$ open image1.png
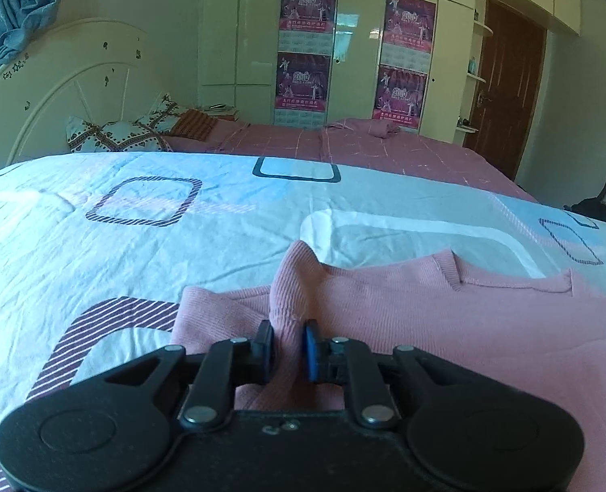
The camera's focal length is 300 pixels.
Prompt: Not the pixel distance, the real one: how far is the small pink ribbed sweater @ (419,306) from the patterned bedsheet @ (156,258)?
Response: 18.7 cm

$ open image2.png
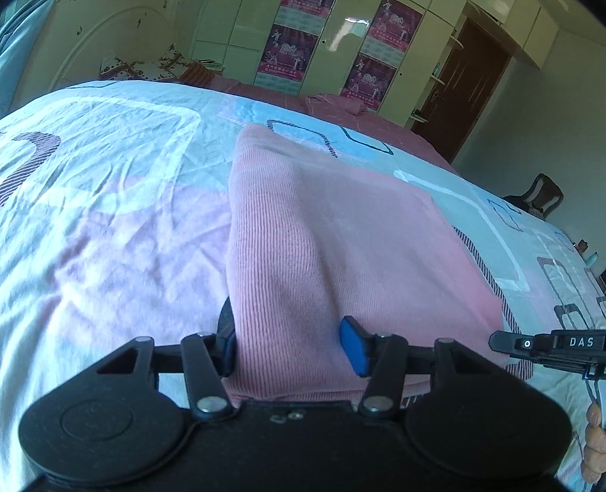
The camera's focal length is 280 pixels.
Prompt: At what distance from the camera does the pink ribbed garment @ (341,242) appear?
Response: 18.6 cm

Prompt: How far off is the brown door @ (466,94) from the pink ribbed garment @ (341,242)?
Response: 360.7 cm

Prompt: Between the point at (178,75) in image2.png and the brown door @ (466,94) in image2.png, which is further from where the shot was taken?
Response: The brown door @ (466,94) in image2.png

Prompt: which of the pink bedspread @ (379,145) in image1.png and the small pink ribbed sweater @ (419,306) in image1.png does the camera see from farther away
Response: The pink bedspread

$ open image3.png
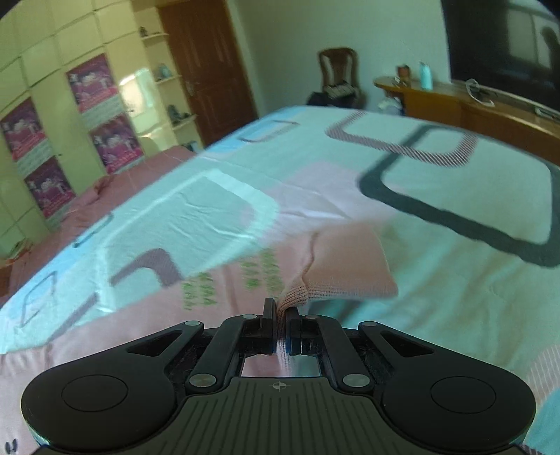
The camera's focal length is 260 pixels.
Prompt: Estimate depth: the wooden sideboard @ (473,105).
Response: 85.0 cm

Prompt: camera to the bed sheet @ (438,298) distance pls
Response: 16.1 cm

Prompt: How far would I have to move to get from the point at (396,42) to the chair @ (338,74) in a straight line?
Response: 61.3 cm

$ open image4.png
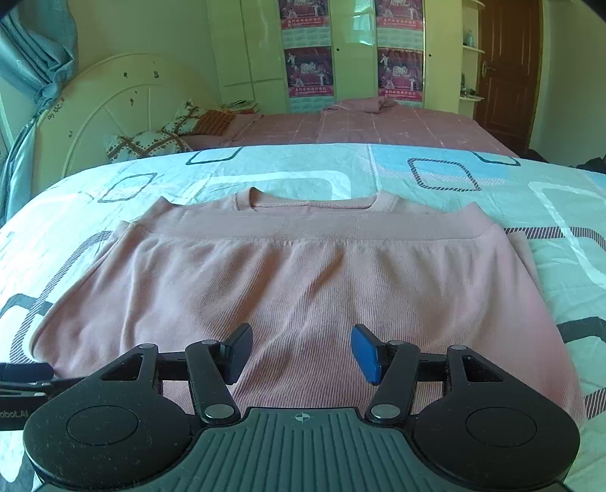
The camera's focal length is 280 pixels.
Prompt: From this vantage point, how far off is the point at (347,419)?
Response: 5.5 cm

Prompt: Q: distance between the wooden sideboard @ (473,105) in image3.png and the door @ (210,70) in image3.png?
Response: 266.1 cm

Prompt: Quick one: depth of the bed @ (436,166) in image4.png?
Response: 40.4 cm

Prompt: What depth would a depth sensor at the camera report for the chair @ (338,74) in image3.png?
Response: 180.2 cm

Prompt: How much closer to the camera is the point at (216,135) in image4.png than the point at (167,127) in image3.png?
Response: 63.1 cm

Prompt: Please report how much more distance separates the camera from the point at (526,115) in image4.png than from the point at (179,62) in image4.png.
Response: 65.7 cm

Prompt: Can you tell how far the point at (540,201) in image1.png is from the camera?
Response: 238.8 cm

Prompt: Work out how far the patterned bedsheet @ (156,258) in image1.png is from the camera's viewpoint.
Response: 20.4 cm

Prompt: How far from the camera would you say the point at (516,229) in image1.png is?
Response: 30.4 cm

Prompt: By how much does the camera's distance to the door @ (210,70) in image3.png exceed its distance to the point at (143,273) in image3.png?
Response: 215.8 cm

